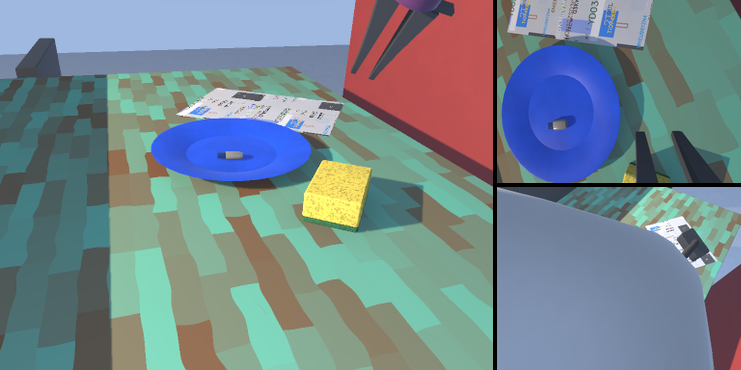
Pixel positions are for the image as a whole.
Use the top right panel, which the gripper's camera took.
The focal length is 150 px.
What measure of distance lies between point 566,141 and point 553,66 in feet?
0.455

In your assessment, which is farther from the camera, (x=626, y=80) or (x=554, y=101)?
(x=554, y=101)

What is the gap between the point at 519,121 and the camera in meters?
0.297

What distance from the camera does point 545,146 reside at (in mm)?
286

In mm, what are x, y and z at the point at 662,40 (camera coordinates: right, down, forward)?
(70, -82, 242)

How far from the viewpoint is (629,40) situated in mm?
256

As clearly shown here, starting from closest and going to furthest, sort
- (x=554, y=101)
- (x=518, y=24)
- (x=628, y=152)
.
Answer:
(x=628, y=152)
(x=554, y=101)
(x=518, y=24)

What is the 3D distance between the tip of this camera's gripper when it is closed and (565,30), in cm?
26.4

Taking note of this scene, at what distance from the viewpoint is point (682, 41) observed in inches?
9.22

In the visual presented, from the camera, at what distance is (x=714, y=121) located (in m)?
0.219

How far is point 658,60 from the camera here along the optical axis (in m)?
0.242

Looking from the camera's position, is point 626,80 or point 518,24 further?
point 518,24

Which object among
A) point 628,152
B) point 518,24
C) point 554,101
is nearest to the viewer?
point 628,152

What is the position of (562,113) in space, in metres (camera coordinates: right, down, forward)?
(-0.105, 0.041, 0.280)

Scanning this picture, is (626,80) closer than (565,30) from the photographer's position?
Yes

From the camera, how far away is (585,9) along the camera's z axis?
27.9 centimetres

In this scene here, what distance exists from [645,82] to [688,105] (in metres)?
0.074

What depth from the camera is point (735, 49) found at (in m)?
0.215

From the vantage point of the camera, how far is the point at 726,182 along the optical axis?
0.212 metres

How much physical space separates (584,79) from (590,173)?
0.511ft

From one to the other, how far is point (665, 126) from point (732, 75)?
11.9 centimetres

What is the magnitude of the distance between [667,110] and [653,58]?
86 mm

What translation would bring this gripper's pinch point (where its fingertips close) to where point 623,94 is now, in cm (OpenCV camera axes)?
(-2.1, -2.6, 14.3)

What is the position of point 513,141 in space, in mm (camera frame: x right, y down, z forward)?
(-203, 96, 293)

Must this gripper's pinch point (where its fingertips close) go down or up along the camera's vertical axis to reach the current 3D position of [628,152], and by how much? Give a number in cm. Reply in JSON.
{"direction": "down", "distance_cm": 6.9}

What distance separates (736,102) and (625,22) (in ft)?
0.682
